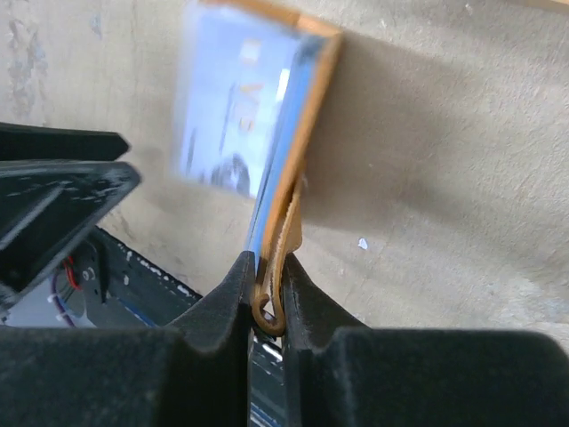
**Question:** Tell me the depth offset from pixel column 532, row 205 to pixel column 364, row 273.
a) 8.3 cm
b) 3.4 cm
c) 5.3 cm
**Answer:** c

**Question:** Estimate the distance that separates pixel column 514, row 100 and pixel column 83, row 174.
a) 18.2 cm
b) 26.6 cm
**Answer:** a

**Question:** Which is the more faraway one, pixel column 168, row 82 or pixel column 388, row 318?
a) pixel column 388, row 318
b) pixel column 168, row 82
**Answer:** b

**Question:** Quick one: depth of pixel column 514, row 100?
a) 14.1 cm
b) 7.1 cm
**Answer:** a

